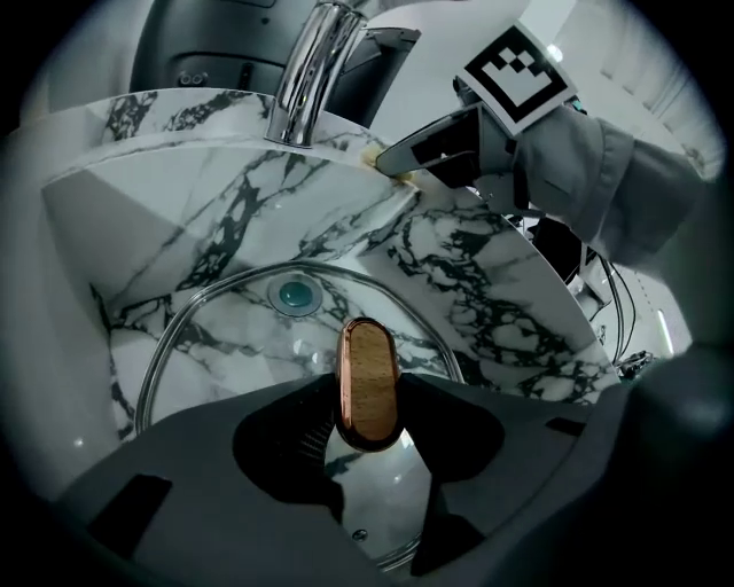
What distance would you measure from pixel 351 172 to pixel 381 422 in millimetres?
200

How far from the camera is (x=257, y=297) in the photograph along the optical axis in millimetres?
162

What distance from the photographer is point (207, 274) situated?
0.135m

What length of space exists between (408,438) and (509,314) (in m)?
0.200

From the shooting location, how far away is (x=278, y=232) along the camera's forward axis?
156 mm

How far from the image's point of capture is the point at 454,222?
225mm

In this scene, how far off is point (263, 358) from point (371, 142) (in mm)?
298

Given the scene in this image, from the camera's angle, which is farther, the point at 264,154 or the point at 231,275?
the point at 231,275

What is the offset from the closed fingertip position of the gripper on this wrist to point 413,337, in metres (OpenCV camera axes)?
(0.053, 0.005, 0.102)

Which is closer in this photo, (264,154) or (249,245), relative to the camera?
(264,154)

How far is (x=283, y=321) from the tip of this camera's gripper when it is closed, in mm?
103

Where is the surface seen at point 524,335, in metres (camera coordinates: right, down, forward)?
(0.218, 0.060, 0.185)

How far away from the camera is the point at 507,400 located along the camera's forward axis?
0.143ft

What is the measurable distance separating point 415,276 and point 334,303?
16.2 cm

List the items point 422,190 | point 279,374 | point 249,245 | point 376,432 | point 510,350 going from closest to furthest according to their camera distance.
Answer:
point 376,432 → point 279,374 → point 249,245 → point 510,350 → point 422,190

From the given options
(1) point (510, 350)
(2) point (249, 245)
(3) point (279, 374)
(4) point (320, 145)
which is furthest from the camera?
(1) point (510, 350)

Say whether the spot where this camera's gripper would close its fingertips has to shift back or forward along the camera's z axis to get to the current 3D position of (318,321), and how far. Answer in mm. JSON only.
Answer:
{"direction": "forward", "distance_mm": 65}

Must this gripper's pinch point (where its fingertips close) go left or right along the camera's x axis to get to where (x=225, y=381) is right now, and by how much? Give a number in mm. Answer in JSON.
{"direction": "left", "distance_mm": 116}

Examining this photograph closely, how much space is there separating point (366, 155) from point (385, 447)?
27.0 cm

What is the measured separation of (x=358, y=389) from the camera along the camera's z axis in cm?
8.6

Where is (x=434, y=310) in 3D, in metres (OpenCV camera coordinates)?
(0.111, 0.030, 0.268)

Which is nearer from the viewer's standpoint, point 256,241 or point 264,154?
point 264,154

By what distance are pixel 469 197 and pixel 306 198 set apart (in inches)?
8.22

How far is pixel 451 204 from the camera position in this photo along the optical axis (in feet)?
0.723

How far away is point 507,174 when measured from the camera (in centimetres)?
10.1

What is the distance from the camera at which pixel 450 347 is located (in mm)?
223

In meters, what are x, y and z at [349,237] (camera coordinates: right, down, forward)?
(-0.022, -0.074, 0.230)
